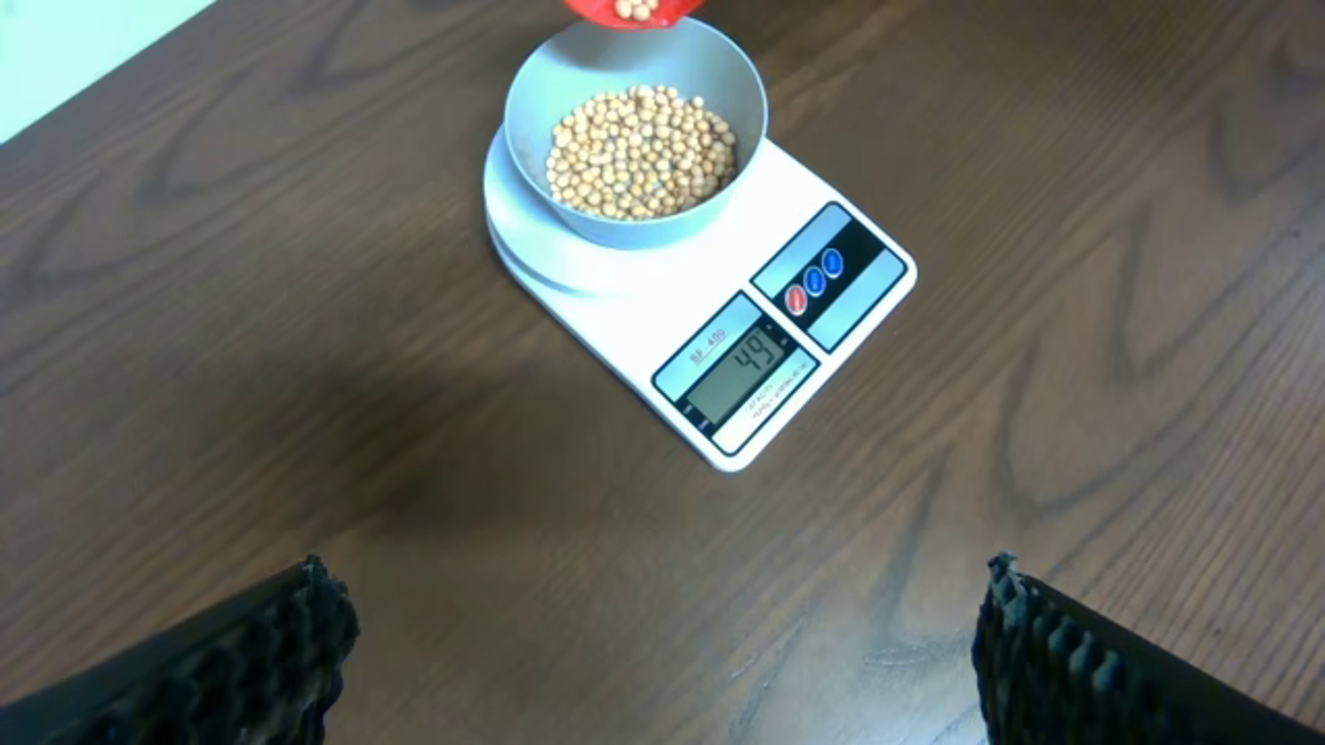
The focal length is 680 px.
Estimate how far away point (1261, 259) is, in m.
0.37
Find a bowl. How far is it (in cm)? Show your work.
Position in the image: (591, 61)
Opposite edges: (506, 136), (764, 131)
Size in the image = sqrt((764 - 506)^2 + (136 - 131)^2) = 258 px
Actual size: about 11.9 cm
Distance = focal length * actual size / size in the image = 680 * 11.9 / 258 = 31.4 cm
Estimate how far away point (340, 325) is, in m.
0.37
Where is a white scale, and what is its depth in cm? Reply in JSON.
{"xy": [725, 319], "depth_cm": 33.9}
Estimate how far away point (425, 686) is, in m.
0.30
